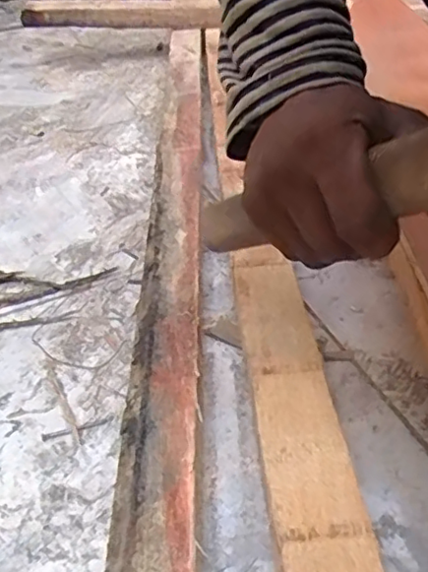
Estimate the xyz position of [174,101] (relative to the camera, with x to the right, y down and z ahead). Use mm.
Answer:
(-56, -264, 866)

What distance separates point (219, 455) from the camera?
42.5 cm

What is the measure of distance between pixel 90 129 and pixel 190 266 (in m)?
0.471

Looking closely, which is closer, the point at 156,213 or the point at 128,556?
the point at 128,556

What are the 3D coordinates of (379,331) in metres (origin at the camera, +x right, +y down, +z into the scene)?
(0.144, 0.040, 0.507)

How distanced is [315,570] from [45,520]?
189 millimetres

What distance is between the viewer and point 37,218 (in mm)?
718

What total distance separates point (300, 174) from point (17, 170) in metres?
0.638

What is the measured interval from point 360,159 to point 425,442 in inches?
9.37

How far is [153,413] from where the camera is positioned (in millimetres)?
412

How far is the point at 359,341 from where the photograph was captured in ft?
1.645

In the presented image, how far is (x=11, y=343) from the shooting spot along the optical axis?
54.2 cm

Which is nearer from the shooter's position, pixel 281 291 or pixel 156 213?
pixel 281 291

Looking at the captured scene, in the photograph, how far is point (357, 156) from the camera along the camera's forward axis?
0.886 ft

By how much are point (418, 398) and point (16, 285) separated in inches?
15.91

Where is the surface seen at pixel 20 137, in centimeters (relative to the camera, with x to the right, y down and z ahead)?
(-29.8, -22.7, 92.9)

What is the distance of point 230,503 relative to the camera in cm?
39.3

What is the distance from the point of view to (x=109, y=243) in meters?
0.658

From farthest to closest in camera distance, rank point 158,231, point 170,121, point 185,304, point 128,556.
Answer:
1. point 170,121
2. point 158,231
3. point 185,304
4. point 128,556

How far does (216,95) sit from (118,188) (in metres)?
0.218

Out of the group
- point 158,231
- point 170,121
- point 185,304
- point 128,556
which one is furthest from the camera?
point 170,121

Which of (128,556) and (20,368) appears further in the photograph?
(20,368)

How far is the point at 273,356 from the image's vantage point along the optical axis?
442 millimetres
